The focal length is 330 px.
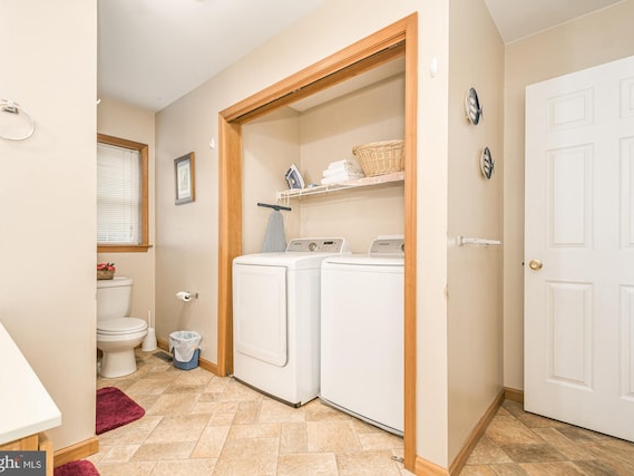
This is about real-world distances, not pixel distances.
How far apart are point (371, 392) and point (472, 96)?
168 cm

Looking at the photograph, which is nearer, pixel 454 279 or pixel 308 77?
pixel 454 279

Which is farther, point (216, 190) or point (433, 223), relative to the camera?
point (216, 190)

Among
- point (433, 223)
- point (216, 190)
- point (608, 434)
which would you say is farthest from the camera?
point (216, 190)

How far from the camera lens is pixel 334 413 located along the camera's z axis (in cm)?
204

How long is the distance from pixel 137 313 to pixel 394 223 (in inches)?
107

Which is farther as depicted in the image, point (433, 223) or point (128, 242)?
point (128, 242)

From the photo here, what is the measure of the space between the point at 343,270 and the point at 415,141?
2.77ft

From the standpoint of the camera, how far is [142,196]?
3.49m

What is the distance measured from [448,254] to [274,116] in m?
2.19

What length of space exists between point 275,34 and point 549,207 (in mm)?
2101

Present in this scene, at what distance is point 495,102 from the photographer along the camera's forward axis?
2076mm

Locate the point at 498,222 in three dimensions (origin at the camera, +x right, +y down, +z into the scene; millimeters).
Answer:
(1225, -105, 2176)

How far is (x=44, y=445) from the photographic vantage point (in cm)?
69

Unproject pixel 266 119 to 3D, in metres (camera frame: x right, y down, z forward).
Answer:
(-0.45, -1.05, 2.94)

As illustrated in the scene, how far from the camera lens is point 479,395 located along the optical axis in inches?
70.9

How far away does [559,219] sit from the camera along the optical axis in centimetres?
194

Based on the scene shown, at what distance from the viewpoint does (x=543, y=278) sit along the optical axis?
6.57ft

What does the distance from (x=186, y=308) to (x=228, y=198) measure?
1168 millimetres

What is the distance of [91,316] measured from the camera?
65.9 inches

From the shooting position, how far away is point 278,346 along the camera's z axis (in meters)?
2.14

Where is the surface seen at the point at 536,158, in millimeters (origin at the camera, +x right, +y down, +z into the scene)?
(1377, -496, 2017)

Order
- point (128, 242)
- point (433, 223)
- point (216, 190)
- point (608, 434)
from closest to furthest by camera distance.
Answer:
point (433, 223)
point (608, 434)
point (216, 190)
point (128, 242)
